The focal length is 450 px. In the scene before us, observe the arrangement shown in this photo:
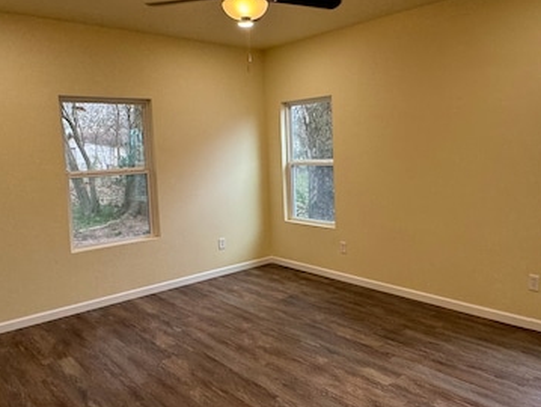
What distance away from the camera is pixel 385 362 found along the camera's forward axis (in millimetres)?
3062

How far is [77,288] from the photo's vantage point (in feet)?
14.7

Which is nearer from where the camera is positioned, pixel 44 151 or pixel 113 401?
pixel 113 401

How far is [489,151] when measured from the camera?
135 inches

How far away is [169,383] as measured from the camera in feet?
9.97

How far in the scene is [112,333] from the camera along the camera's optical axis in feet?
12.8

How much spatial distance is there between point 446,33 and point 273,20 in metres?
1.59

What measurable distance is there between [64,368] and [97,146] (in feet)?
6.93

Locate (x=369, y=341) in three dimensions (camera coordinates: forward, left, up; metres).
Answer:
(3.39, -0.77, -1.04)

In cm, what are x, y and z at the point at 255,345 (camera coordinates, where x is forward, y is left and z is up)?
(348, 10, -107)

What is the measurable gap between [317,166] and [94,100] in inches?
94.3

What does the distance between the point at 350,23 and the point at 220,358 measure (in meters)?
3.27

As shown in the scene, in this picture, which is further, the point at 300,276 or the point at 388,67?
the point at 300,276

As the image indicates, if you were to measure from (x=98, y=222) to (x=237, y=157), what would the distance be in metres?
1.66

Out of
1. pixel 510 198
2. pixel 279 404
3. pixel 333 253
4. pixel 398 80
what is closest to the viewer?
pixel 279 404

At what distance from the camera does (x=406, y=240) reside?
4186mm

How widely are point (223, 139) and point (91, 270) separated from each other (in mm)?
1945

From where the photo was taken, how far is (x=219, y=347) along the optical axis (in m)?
3.50

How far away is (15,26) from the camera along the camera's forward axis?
3.98 m

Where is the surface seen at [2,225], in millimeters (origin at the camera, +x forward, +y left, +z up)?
(4071, 2219, -171)

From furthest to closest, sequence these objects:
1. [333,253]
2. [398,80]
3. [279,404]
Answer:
[333,253] > [398,80] > [279,404]

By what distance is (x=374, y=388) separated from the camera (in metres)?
2.76

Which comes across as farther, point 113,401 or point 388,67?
point 388,67
